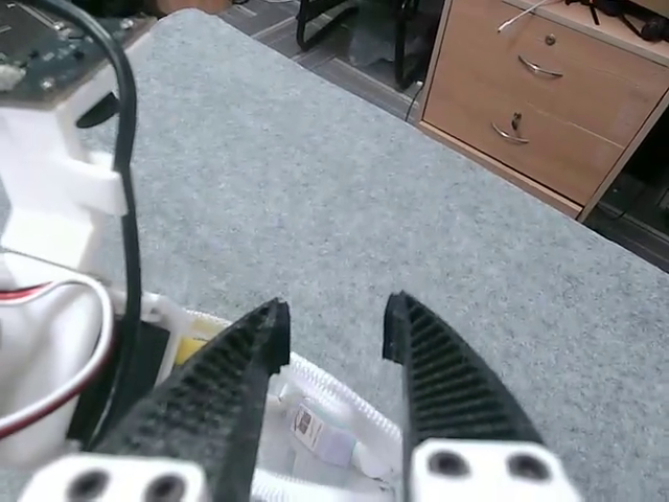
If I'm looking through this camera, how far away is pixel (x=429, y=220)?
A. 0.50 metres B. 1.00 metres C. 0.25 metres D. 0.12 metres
A. 0.50 metres
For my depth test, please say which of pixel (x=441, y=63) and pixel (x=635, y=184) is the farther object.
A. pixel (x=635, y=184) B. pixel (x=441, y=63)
A. pixel (x=635, y=184)
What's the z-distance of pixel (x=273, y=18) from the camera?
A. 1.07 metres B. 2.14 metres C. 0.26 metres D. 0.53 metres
B. 2.14 metres
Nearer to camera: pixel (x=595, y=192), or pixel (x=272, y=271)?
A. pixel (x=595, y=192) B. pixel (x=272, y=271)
B. pixel (x=272, y=271)
